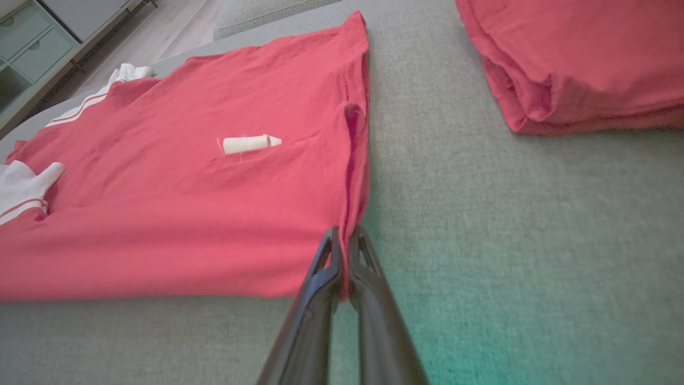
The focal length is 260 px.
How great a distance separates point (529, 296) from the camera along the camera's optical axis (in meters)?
0.102

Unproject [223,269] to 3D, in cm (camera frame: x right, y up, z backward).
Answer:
(-5.8, -2.8, -12.9)

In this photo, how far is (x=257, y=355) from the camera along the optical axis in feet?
0.395

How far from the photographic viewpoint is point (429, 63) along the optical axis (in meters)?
0.179

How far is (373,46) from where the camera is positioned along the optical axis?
0.207 meters

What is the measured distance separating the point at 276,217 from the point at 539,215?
0.122 metres

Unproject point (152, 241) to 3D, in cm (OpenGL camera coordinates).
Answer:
(-11.0, -1.6, -15.0)

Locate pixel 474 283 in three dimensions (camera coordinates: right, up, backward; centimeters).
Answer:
(5.5, -2.9, -10.9)

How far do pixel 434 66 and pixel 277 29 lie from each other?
205 mm

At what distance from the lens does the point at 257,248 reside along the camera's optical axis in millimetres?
132

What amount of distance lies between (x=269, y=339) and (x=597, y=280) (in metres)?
0.139

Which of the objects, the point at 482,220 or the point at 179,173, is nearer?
the point at 482,220

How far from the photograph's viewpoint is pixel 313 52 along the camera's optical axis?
217 mm

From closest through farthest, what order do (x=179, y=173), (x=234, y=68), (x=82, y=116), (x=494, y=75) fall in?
1. (x=494, y=75)
2. (x=179, y=173)
3. (x=234, y=68)
4. (x=82, y=116)

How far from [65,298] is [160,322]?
0.072 metres

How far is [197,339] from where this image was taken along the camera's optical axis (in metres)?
0.131

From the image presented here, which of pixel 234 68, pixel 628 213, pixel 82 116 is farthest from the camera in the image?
pixel 82 116

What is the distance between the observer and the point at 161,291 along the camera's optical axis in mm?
137

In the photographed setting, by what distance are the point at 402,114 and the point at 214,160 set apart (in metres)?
0.125

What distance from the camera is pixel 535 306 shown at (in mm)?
100

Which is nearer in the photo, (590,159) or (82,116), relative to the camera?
(590,159)

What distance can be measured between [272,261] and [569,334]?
12.2cm

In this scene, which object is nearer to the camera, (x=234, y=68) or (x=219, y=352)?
(x=219, y=352)
